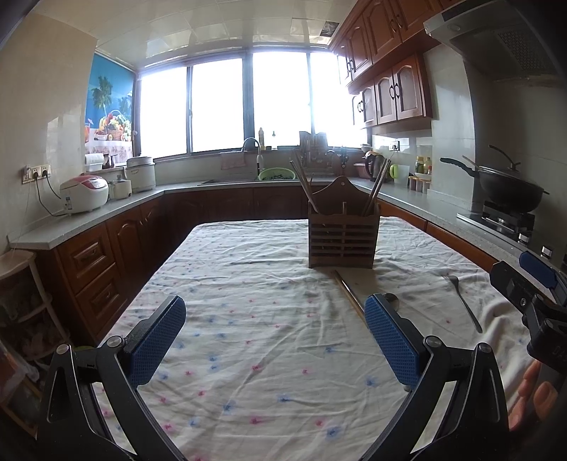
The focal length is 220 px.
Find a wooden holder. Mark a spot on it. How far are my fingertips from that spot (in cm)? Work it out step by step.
Where the fingertips would meet: at (272, 289), depth ≈ 13.1 cm
Wooden holder: at (343, 237), depth ≈ 42.3 cm
Ahead = object depth - fingertip depth = 42.3 - 13.1 = 29.2 cm
Right of the fingertips ≈ 14.2 cm
Down from the fingertips ≈ -2.5 cm
Straight-line distance = √(ahead² + right² + down²) = √(29.2² + 14.2² + (-2.5)²) = 32.6 cm
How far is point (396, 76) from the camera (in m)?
1.001
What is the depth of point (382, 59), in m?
0.959
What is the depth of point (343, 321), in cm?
29.1
